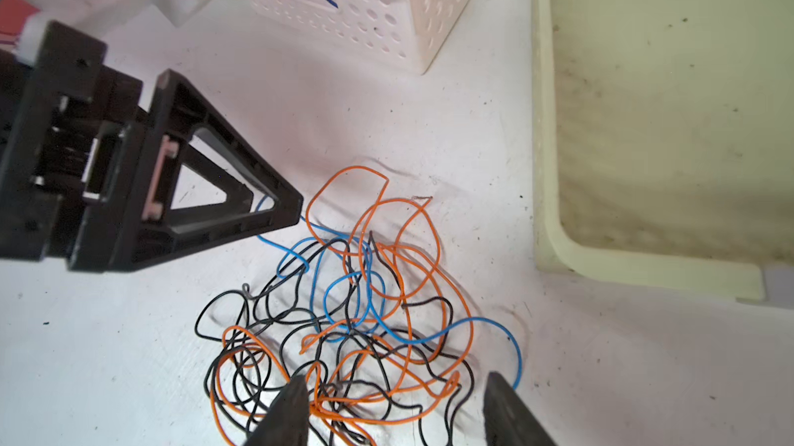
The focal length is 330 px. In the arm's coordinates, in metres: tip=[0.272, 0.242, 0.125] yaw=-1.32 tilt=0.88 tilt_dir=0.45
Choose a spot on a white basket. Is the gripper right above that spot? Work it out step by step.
White basket: at (394, 20)
Spot straight below the gripper: (431, 368)
Gap right in the picture ≈ -0.005 m
Gap up in the picture ≈ 0.192 m
Picture right, in the arm's axes = (cos(yaw), sin(yaw)) = (cos(-1.32), sin(-1.32)) = (0.248, -0.969)
Picture up, in the arm's axes = (-sin(yaw), cos(yaw)) = (0.969, 0.248)
Move = gap right · picture right + gap up · picture up = -0.005 · (0.248, -0.969) + 0.192 · (0.969, 0.248) = (0.185, 0.052) m
Target = tip + move = (0.272, 0.242) + (0.185, 0.052) = (0.457, 0.294) m
Distance to move = √(0.185² + 0.052²) = 0.192 m
Lined up (within 0.02 m)? 0.192 ≥ 0.02, so no
